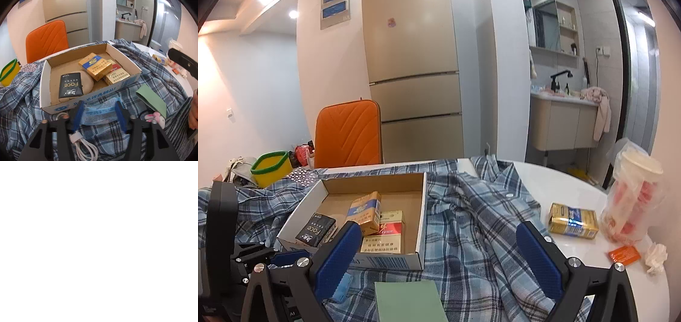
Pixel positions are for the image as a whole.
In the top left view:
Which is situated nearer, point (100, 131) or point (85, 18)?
point (100, 131)

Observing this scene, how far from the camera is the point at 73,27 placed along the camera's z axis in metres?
0.724

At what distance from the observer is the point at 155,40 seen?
2.121 meters

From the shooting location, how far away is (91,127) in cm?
12.9

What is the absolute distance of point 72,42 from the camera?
2.845 ft

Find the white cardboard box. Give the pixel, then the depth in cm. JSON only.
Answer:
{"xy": [124, 84], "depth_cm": 16.8}

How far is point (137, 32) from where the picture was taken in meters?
1.223

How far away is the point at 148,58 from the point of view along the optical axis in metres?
0.229

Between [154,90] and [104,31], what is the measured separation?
1176mm

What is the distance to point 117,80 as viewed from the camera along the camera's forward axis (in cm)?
16.9

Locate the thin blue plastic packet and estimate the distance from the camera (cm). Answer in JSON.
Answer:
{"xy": [99, 111], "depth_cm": 12.0}

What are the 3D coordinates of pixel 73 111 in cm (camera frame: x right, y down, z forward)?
(-3.0, 3.6, 8.5)

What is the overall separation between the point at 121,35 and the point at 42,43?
1.306m

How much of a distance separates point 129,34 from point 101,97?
156.0cm

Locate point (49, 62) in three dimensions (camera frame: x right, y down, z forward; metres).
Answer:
(-0.176, -0.072, 0.223)

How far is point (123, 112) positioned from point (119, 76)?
10.8 centimetres

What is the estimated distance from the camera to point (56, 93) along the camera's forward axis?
17.4 centimetres

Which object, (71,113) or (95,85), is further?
(95,85)

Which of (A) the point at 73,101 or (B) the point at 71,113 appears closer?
(B) the point at 71,113
